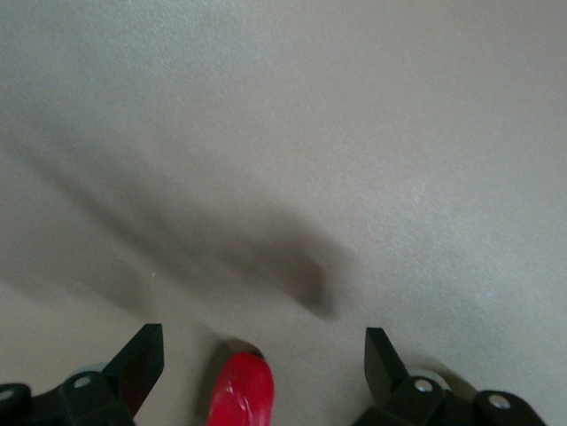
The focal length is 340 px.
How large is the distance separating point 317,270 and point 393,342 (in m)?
0.055

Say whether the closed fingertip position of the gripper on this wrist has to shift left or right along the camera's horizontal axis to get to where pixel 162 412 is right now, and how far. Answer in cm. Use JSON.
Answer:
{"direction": "left", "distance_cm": 5.4}

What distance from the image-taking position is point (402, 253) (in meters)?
0.164

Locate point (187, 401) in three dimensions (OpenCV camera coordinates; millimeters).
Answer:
(-51, 96, 177)

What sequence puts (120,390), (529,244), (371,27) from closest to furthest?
(120,390) < (371,27) < (529,244)

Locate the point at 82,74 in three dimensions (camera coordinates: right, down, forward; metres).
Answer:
(-0.087, -0.061, 0.145)

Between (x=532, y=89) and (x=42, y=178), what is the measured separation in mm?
222

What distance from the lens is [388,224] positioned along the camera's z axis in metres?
0.161

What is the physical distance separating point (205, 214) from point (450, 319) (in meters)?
0.131

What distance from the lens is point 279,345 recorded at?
0.566 feet

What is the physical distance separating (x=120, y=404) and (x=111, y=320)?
0.091m

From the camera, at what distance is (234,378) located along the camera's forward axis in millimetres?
155

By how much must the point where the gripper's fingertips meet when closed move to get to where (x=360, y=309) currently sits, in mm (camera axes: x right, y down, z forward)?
(47, -17, 5)

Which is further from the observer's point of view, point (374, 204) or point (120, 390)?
point (374, 204)

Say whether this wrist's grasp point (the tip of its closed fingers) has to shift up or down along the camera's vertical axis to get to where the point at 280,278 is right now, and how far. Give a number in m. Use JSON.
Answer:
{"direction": "up", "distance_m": 0.033}

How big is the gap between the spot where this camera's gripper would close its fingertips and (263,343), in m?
0.008

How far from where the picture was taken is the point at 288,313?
169 millimetres

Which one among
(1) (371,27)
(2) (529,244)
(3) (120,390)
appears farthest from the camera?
(2) (529,244)

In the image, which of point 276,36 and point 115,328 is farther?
point 115,328

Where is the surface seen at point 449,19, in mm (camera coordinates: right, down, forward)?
(69, -84, 144)

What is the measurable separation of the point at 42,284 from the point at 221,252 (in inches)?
3.44

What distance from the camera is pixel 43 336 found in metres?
0.168

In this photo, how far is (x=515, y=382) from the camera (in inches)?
7.04

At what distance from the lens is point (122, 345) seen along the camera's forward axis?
0.557 ft

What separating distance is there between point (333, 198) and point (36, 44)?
0.465 feet

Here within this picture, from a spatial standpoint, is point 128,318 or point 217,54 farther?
point 128,318

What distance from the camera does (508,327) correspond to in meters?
0.172
